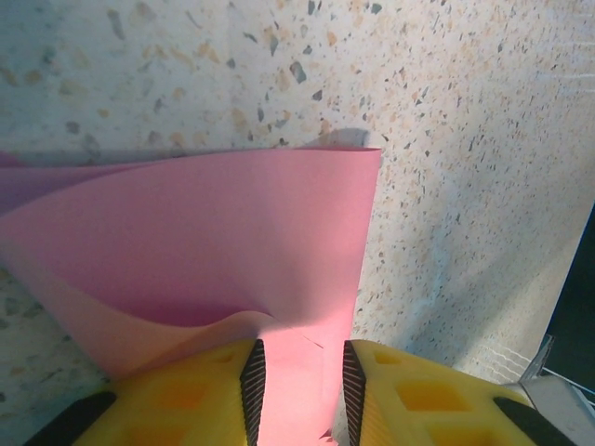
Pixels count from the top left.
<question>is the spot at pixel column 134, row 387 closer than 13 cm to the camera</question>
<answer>Yes.</answer>
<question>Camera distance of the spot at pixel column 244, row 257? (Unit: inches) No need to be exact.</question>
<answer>3 in.</answer>
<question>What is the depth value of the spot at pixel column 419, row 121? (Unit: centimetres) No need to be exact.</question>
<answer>11 cm.</answer>
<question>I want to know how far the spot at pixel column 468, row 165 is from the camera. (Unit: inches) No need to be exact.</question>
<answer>6 in.</answer>
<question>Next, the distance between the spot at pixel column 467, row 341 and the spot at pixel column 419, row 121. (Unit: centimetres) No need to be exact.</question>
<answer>18 cm.</answer>
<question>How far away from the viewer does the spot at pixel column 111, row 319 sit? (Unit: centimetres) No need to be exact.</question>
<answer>6 cm.</answer>
